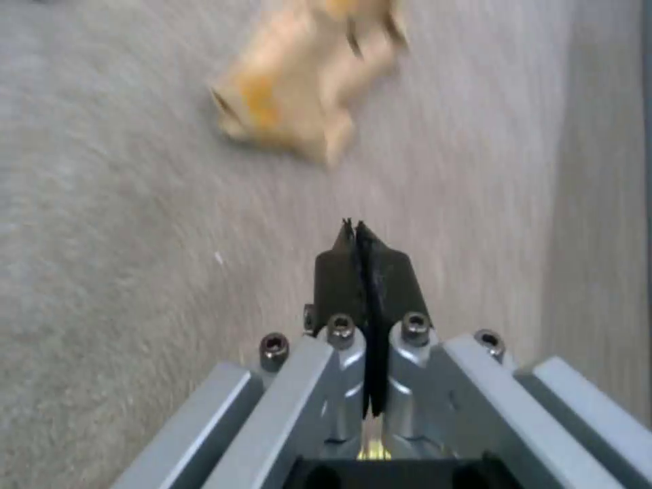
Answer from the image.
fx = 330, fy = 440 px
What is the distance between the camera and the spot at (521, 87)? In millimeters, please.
The camera is separated from the spot at (521, 87) by 363 mm.

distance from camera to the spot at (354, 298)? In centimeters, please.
The camera sees the spot at (354, 298) at a depth of 10.6 cm.

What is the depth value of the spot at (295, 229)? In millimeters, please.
The spot at (295, 229) sits 225 mm from the camera.

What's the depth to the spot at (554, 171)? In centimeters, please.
The distance from the camera to the spot at (554, 171) is 34.0 cm.

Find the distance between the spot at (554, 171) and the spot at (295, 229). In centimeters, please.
Measured point to point, the spot at (554, 171) and the spot at (295, 229) are 28.8 cm apart.

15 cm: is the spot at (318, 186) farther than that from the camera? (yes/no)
Yes.

